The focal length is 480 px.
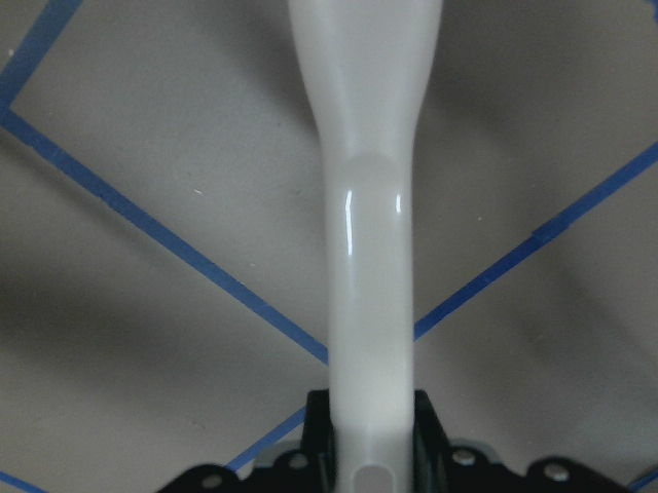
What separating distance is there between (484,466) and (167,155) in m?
0.187

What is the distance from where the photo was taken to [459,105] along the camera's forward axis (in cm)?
21.9

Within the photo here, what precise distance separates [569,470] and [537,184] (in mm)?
167

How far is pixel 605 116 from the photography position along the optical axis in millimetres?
224

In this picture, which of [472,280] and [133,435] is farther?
[133,435]

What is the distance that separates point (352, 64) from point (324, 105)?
0.012m

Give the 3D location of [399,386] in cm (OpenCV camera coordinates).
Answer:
(1.8, 3.7, 12.7)

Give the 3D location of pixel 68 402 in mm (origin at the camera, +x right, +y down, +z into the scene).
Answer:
(-165, 97, 300)

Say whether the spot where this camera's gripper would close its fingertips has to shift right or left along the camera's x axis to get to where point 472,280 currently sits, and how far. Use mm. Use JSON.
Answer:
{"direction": "right", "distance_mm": 67}

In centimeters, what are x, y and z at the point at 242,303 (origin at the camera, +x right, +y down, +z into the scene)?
(-5.0, 3.1, 26.8)

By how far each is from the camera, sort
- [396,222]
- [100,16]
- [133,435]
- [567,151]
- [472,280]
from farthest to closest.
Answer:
[133,435]
[472,280]
[567,151]
[100,16]
[396,222]

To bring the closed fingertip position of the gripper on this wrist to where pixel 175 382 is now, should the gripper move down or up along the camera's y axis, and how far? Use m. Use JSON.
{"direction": "down", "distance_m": 0.026}

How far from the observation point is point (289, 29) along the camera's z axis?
0.658ft

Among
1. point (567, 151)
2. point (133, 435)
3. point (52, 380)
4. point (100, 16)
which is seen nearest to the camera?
point (100, 16)

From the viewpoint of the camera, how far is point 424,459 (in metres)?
0.124

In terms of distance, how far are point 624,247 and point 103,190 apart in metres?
0.275

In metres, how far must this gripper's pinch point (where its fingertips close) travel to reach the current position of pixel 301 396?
0.154

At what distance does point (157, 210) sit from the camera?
0.782 feet

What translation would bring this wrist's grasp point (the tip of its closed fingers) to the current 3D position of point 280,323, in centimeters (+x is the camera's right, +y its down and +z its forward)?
(-4.1, -1.4, 11.6)

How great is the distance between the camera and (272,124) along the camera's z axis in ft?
0.721

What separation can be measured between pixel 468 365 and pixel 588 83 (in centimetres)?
17.3

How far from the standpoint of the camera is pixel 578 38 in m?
0.207

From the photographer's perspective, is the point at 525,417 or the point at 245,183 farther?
the point at 525,417

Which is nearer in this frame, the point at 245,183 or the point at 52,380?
the point at 245,183

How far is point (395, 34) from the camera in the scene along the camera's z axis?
116 millimetres

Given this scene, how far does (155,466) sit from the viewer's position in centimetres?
33.5

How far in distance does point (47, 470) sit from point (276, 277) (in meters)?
0.230
